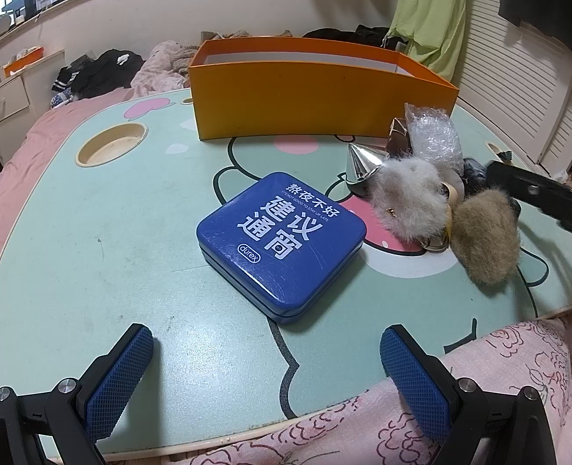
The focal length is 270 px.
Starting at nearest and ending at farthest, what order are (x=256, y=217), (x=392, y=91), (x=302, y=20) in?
1. (x=256, y=217)
2. (x=392, y=91)
3. (x=302, y=20)

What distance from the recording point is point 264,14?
0.990 m

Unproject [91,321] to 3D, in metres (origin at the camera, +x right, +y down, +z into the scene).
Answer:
(-0.105, 0.048, 0.114)

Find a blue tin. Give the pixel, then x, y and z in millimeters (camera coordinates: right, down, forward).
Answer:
(281, 247), at (-2, 7, 123)

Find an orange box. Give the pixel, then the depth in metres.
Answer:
(311, 100), 0.212 metres

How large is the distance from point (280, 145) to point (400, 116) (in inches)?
4.82

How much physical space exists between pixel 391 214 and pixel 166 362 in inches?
6.10

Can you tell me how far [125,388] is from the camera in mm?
74

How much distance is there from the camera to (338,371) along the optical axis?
109mm

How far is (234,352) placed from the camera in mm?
113

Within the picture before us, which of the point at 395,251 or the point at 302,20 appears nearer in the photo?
the point at 395,251

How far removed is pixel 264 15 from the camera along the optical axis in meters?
0.992

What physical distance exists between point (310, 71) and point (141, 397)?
24.1 cm

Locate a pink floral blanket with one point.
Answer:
(355, 461)

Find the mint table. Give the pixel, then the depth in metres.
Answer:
(91, 237), 0.151 metres

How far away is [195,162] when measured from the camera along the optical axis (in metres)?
0.205

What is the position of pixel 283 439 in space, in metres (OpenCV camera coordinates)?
(0.001, 0.076, 0.079)

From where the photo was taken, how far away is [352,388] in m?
0.104

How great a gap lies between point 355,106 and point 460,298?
178 millimetres

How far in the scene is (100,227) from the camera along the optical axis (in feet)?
0.517
